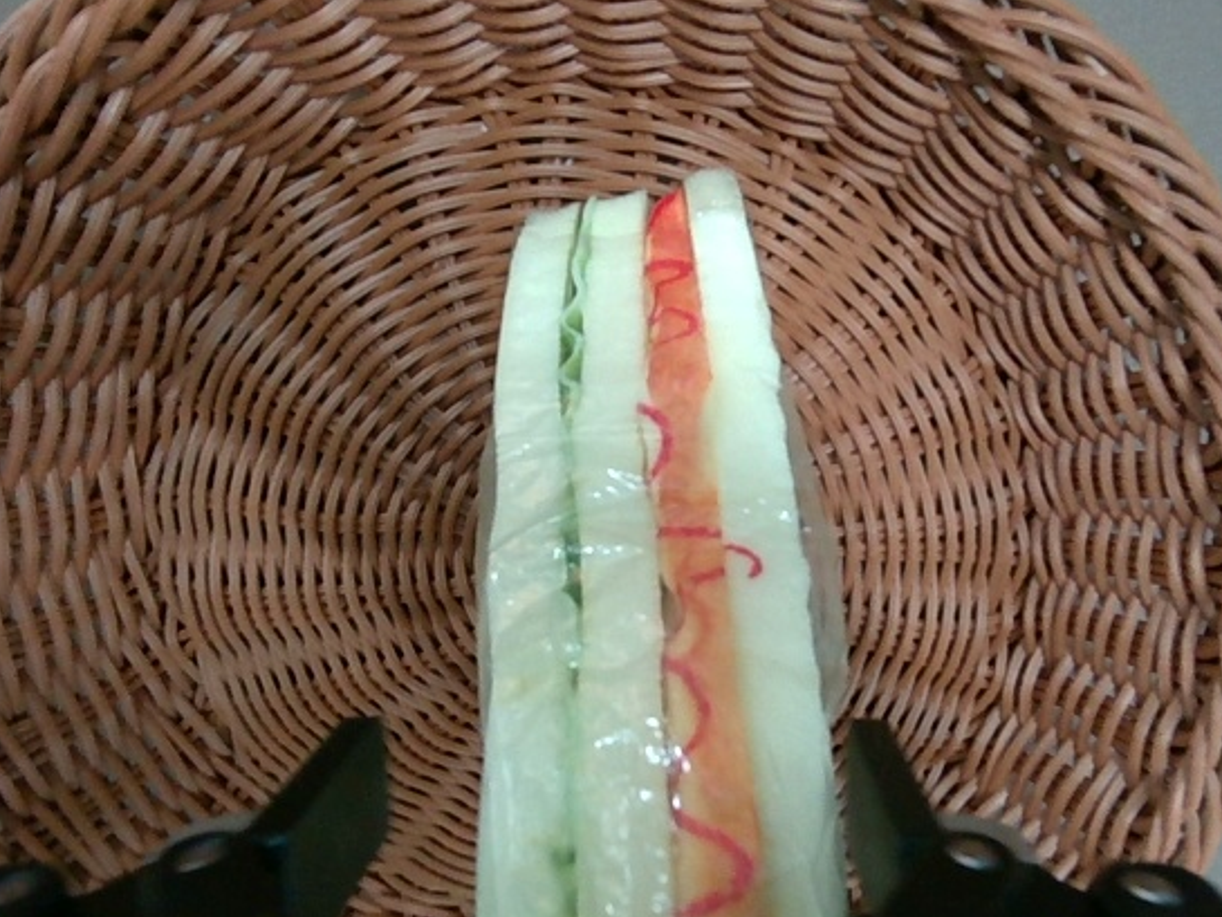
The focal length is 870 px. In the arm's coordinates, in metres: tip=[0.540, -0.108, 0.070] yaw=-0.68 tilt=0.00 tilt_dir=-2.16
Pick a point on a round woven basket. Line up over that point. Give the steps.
Round woven basket: at (214, 359)
Where the gripper would land: (623, 740)
Gap right in the picture ~ -0.101 m
Gap up in the picture ~ 0.069 m
Picture right, in the arm's axes = (cos(yaw), sin(yaw)) = (cos(-0.68), sin(-0.68)) = (0.778, -0.629)
Picture up, in the arm's axes = (-sin(yaw), cos(yaw)) = (0.629, 0.778)
Move = gap right * picture right + gap up * picture up = -0.101 * (0.778, -0.629) + 0.069 * (0.629, 0.778) = (-0.035, 0.117) m
New position = tip + move = (0.540, -0.108) + (-0.035, 0.117) = (0.505, 0.009) m
Distance to move = sqrt((-0.035)**2 + 0.117**2) = 0.122 m
Lined up before moving (within 0.02 m)? 0.122 >= 0.02, so no
